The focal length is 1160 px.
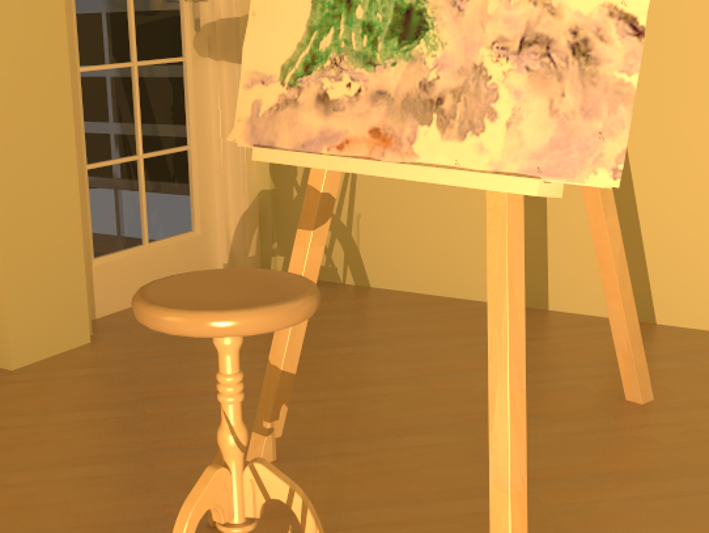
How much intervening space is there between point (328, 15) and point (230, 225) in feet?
7.01

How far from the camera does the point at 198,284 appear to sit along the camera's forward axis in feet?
7.25

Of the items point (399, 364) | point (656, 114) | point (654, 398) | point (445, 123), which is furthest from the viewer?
point (656, 114)

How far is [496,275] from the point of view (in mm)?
2213

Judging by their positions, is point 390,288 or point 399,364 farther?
point 390,288

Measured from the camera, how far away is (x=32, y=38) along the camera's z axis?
3.39 m

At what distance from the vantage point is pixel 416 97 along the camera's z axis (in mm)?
2293

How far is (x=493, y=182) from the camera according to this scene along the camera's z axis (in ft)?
6.98

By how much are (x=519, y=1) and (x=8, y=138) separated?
1795 millimetres

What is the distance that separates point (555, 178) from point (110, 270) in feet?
7.69

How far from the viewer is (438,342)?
367 centimetres

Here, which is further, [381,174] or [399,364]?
[399,364]

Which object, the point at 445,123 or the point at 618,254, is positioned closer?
the point at 445,123

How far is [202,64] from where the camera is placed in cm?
437

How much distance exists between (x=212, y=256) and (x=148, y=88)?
74 centimetres

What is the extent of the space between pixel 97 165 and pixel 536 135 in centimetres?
222

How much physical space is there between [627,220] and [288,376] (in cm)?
158

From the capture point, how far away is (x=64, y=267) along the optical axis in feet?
11.8

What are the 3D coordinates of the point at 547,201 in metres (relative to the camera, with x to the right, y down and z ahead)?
(0.64, -0.22, 3.95)

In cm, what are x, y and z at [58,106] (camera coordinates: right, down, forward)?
(-91, -49, 350)

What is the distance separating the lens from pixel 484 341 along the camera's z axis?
12.1 ft

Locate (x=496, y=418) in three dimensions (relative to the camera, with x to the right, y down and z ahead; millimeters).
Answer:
(264, 285, 2210)

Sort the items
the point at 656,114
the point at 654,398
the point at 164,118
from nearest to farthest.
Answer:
the point at 654,398 < the point at 656,114 < the point at 164,118
